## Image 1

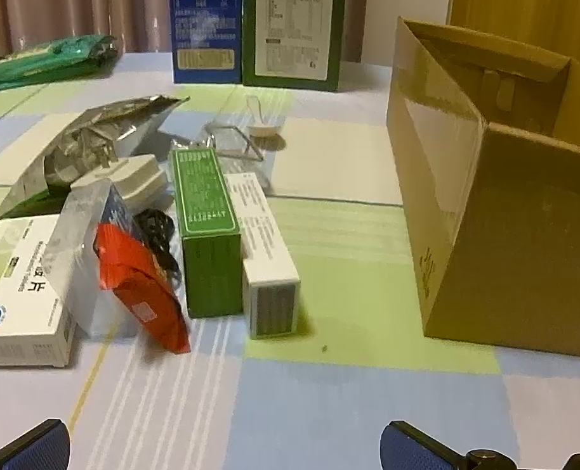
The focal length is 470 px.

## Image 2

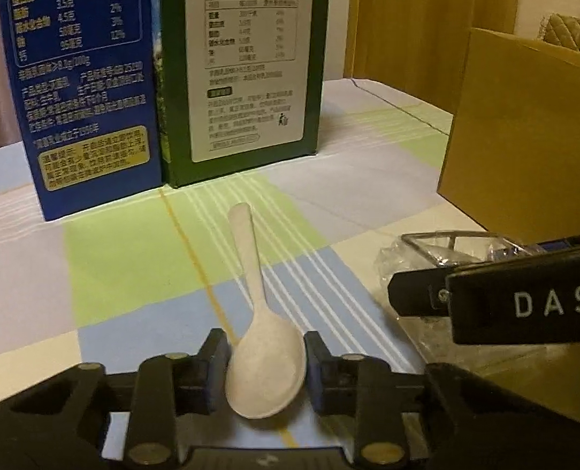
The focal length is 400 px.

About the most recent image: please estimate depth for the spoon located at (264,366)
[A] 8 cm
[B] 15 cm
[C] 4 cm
B
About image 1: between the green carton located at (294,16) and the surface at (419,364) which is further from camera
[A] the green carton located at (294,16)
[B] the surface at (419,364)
A
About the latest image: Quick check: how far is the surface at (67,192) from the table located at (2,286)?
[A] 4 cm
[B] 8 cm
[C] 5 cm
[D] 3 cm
B
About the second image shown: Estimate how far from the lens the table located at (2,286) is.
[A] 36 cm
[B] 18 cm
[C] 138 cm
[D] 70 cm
B
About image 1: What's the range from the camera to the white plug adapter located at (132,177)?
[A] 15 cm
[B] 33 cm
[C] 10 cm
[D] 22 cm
B
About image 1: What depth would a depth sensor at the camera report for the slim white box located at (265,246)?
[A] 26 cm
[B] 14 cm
A
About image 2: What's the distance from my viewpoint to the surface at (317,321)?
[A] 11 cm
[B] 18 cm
B
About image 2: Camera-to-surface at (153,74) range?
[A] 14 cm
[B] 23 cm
B
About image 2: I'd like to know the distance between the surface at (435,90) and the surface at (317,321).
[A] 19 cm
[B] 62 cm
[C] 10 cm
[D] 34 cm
B
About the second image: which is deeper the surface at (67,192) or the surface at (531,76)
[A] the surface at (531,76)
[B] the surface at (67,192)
B
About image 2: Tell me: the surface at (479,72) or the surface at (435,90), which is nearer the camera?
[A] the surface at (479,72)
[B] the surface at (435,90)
A
